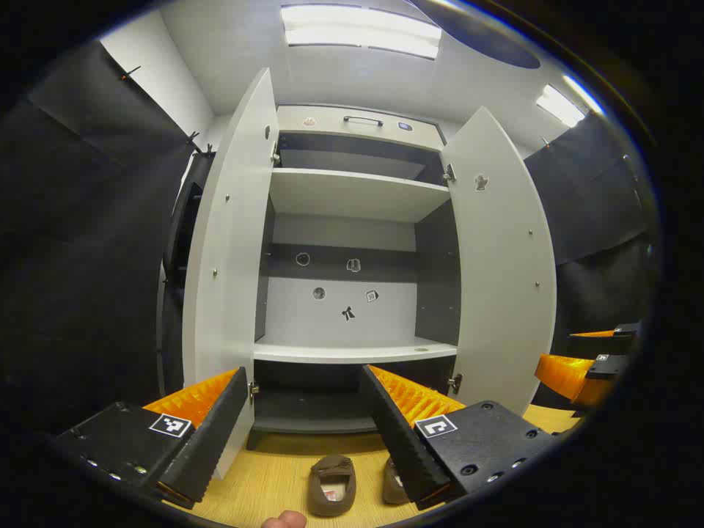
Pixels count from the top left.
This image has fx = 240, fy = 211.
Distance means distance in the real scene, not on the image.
The point at (381, 262) and the point at (188, 118) sit about 2239mm from each other.
Judging by eye, the point at (367, 160) is 686mm from the camera.
In this image, the depth of the point at (146, 386) is roughly 536mm.
The camera sees the point at (265, 394) at a depth of 518mm.
Measured from the camera, the point at (146, 263) is 670mm away.
